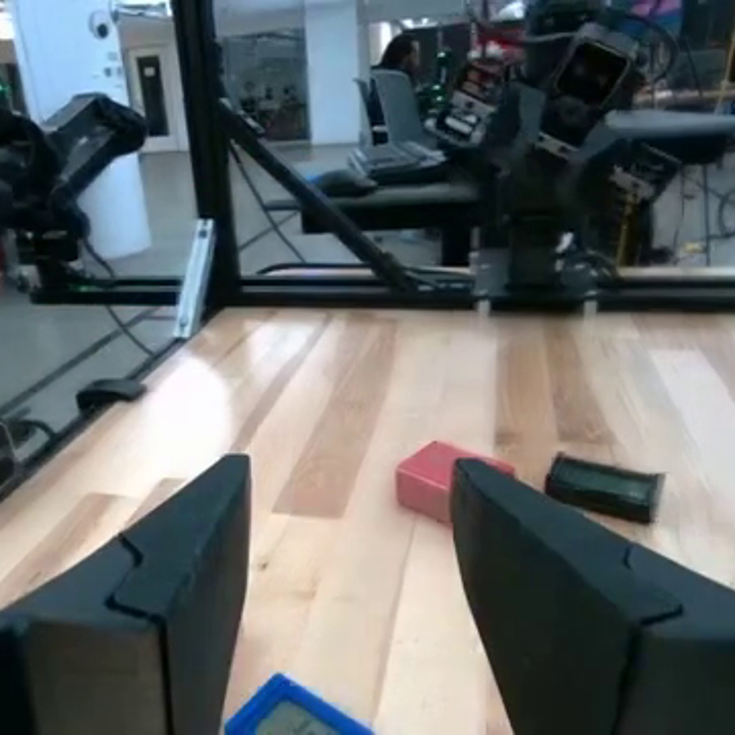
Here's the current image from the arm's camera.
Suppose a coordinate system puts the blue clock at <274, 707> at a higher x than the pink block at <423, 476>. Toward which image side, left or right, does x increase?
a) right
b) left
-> b)
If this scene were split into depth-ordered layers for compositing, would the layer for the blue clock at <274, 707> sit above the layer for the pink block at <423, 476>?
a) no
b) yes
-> b)
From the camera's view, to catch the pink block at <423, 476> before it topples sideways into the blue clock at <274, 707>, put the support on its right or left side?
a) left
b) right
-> a)
